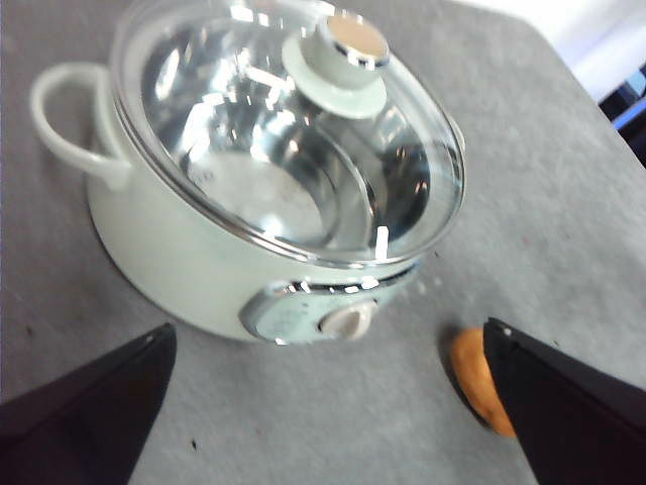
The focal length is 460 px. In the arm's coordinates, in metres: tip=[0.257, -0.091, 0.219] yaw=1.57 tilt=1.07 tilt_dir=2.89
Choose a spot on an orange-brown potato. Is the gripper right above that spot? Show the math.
Orange-brown potato: pixel (469, 364)
Spot straight below the gripper: (190, 477)
Offset right in the image ≈ 0.215 m
Offset up in the image ≈ 0.099 m
Image right, in the arm's axes = (cos(yaw), sin(yaw)) = (cos(1.57), sin(1.57)) = (0.001, 1.000)
Image up, in the arm's axes = (-sin(yaw), cos(yaw)) = (-1.000, 0.001)
Move = offset right × image right + offset up × image up = 0.215 × (0.001, 1.000) + 0.099 × (-1.000, 0.001) = (-0.099, 0.215) m
Goal = tip + move = (0.257, -0.091) + (-0.099, 0.215) = (0.158, 0.124) m
Distance to move = √((-0.099)² + 0.215²) = 0.237 m
Lined up (within 0.02 m)? 0.237 ≥ 0.02, so no
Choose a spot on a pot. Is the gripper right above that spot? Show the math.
Pot: pixel (275, 169)
Spot straight below the gripper: (190, 477)
Offset right in the image ≈ 0.025 m
Offset up in the image ≈ 0.250 m
Image right, in the arm's axes = (cos(yaw), sin(yaw)) = (cos(1.57), sin(1.57)) = (0.001, 1.000)
Image up, in the arm's axes = (-sin(yaw), cos(yaw)) = (-1.000, 0.001)
Move = offset right × image right + offset up × image up = 0.025 × (0.001, 1.000) + 0.250 × (-1.000, 0.001) = (-0.250, 0.025) m
Goal = tip + move = (0.257, -0.091) + (-0.250, 0.025) = (0.007, -0.066) m
Distance to move = √((-0.250)² + 0.025²) = 0.251 m
Lined up (within 0.02 m)? 0.251 ≥ 0.02, so no
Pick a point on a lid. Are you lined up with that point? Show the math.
Lid: pixel (258, 130)
Spot straight below the gripper: (190, 477)
Offset right in the image ≈ 0.000 m
Offset up in the image ≈ 0.261 m
Image right, in the arm's axes = (cos(yaw), sin(yaw)) = (cos(1.57), sin(1.57)) = (0.001, 1.000)
Image up, in the arm's axes = (-sin(yaw), cos(yaw)) = (-1.000, 0.001)
Move = offset right × image right + offset up × image up = 0.000 × (0.001, 1.000) + 0.261 × (-1.000, 0.001) = (-0.261, 0.000) m
Goal = tip + move = (0.257, -0.091) + (-0.261, 0.000) = (-0.004, -0.091) m
Distance to move = √((-0.261)² + 0.000²) = 0.261 m
Lined up (within 0.02 m)? 0.261 ≥ 0.02, so no
